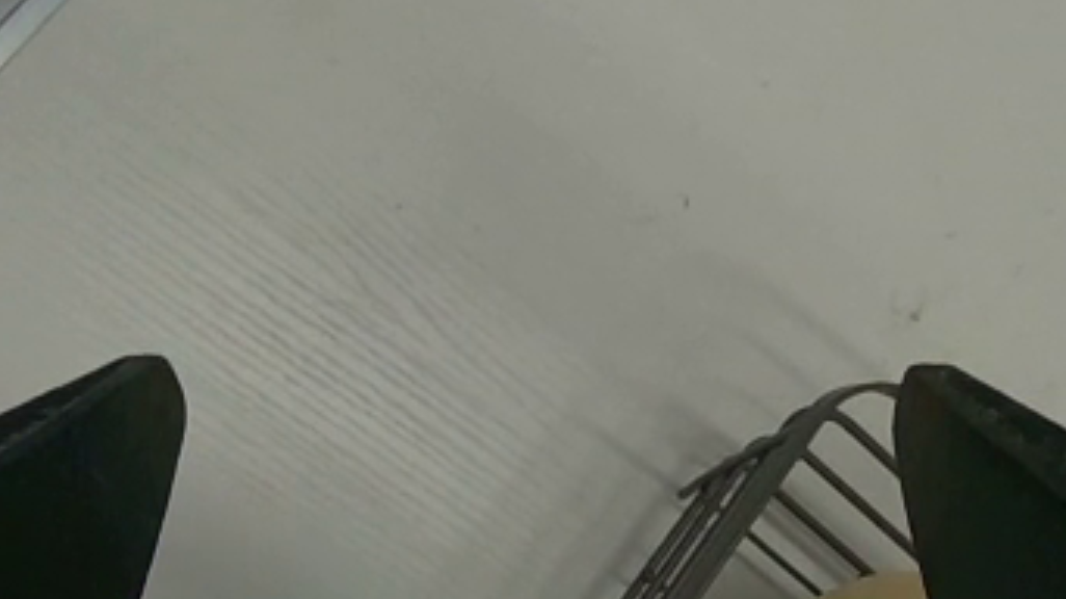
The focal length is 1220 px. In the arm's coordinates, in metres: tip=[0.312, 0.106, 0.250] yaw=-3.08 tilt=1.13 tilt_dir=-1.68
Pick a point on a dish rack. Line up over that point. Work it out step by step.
Dish rack: at (827, 503)
Spot straight below the gripper: (312, 452)
Error right in the picture ≈ 0.170 m
Error up in the picture ≈ -0.015 m
Picture right, in the arm's axes = (cos(yaw), sin(yaw)) = (cos(-3.08), sin(-3.08)) = (-0.998, -0.062)
Picture up, in the arm's axes = (-sin(yaw), cos(yaw)) = (0.062, -0.998)
Move = error right × picture right + error up × picture up = 0.170 × (-0.998, -0.062) + (-0.015) × (0.062, -0.998) = (-0.171, 0.004) m
Goal = tip + move = (0.312, 0.106) + (-0.171, 0.004) = (0.141, 0.110) m
Length of the move = √((-0.171)² + 0.004²) = 0.171 m
Already lined up (within 0.02 m)? 0.171 ≥ 0.02, so no
